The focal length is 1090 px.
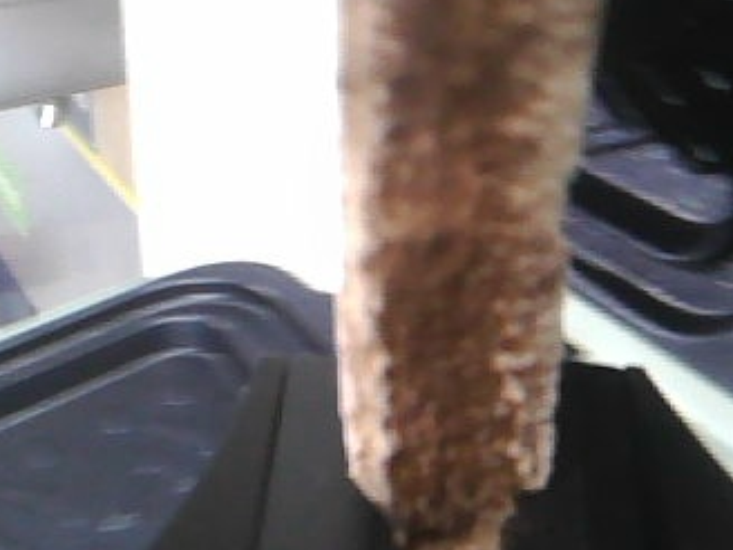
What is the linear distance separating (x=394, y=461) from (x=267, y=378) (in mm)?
24

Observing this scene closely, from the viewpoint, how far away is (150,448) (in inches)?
7.77

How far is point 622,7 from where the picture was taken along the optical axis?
0.158m

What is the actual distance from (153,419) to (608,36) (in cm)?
10.6

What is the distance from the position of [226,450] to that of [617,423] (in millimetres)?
36

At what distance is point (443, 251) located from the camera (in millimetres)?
75

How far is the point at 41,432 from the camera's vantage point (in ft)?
0.675

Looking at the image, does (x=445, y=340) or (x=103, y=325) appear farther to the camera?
(x=103, y=325)

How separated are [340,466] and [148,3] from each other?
0.445 m

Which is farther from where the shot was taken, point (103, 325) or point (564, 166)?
point (103, 325)

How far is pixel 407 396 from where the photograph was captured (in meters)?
0.082

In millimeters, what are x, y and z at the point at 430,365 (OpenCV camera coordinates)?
(5, 7, 80)

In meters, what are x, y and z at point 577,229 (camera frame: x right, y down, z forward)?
(0.035, -0.007, 0.178)

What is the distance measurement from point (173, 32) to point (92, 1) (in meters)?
0.886

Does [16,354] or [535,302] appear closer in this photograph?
[535,302]

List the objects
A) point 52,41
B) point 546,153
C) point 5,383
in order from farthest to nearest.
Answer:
point 52,41
point 5,383
point 546,153

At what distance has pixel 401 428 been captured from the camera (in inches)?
3.27

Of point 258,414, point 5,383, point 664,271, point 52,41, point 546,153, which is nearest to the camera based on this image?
point 546,153

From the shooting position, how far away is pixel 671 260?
15.9 cm

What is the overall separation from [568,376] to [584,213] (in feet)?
0.235

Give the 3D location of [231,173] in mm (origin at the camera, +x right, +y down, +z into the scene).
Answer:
(-56, -42, 459)

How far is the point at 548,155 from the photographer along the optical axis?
7.2cm

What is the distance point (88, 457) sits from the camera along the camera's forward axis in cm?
19.8
